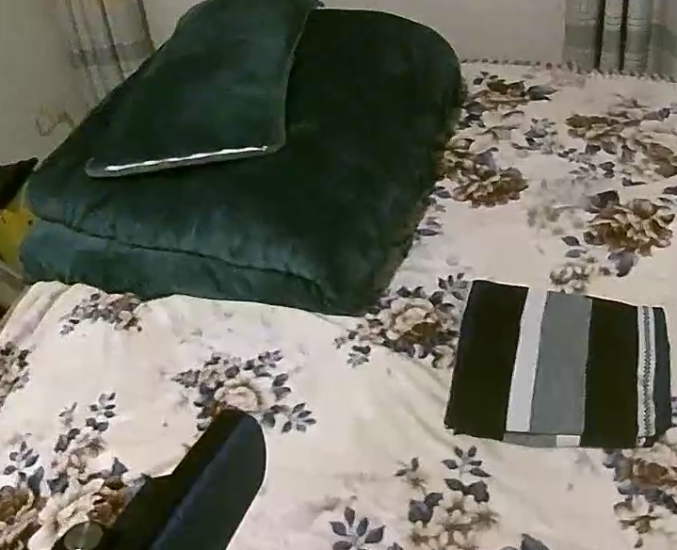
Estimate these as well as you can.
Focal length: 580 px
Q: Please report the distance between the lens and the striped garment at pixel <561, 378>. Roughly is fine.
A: Estimated at 72 centimetres.
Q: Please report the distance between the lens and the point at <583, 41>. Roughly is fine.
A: Estimated at 141 centimetres.
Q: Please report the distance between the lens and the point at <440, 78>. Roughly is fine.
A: Estimated at 117 centimetres.
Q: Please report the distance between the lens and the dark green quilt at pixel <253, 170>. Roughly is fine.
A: Estimated at 97 centimetres.
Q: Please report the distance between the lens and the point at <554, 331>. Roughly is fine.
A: Estimated at 77 centimetres.
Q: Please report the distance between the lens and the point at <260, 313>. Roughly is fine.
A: Estimated at 96 centimetres.
